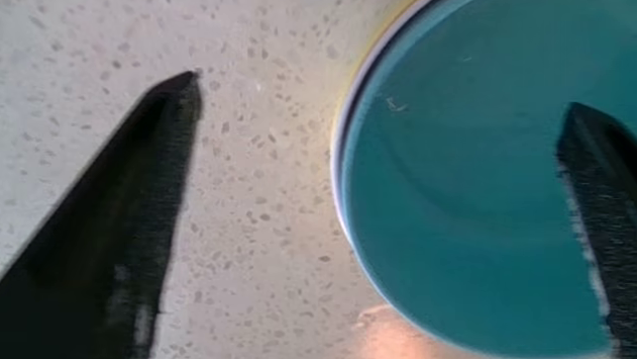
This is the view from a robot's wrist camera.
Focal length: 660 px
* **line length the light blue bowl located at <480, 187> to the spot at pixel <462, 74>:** 3.9 cm
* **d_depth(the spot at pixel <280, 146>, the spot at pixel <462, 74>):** 3.2 cm
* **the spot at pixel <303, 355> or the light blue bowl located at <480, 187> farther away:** the spot at pixel <303, 355>
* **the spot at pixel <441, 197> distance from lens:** 22.1 cm
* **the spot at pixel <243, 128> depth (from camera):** 23.6 cm
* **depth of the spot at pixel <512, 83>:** 20.9 cm
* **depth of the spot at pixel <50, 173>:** 24.1 cm
